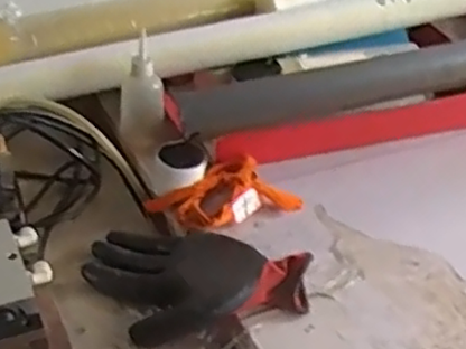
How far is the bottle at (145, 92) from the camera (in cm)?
82.0
